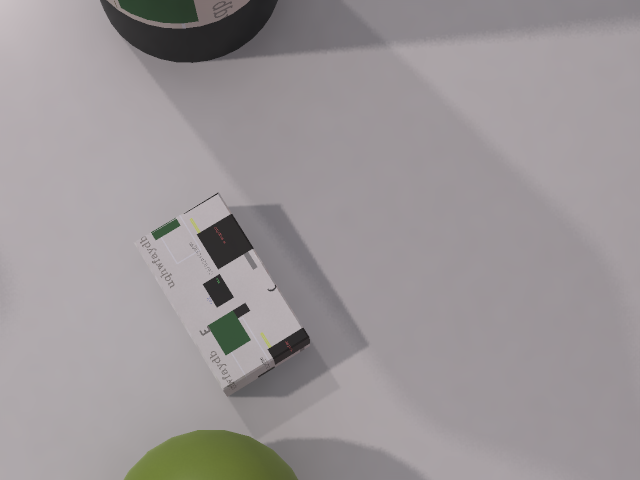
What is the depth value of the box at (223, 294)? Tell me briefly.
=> 0.516 meters, roughly.
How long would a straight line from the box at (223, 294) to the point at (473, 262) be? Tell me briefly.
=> Somewhere around 0.115 meters.
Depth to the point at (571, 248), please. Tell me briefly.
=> About 0.547 meters from the camera.
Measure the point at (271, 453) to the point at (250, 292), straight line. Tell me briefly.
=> About 0.074 meters apart.
